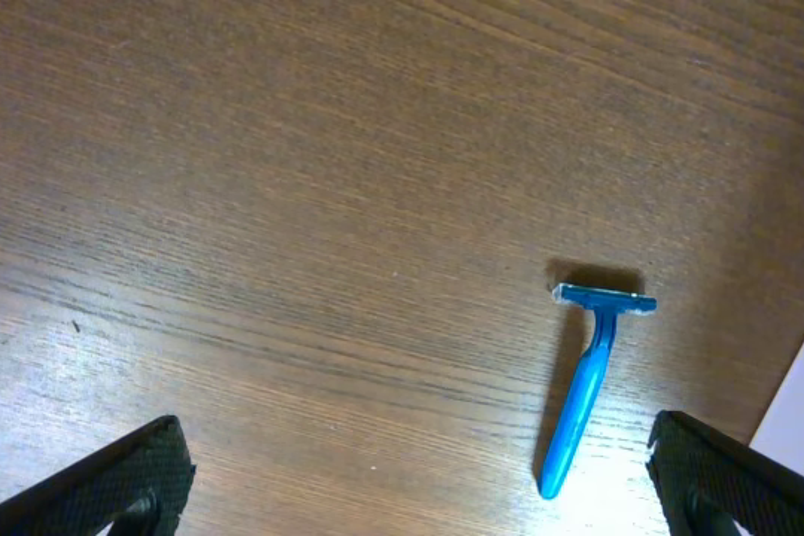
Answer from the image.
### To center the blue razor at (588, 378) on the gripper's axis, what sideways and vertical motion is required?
Aligning the claw with the blue razor at (588, 378) in the gripper frame takes 0.072 metres to the right and 0.064 metres down.

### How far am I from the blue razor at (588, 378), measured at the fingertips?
Right now, the blue razor at (588, 378) is 0.137 metres from the gripper tips.

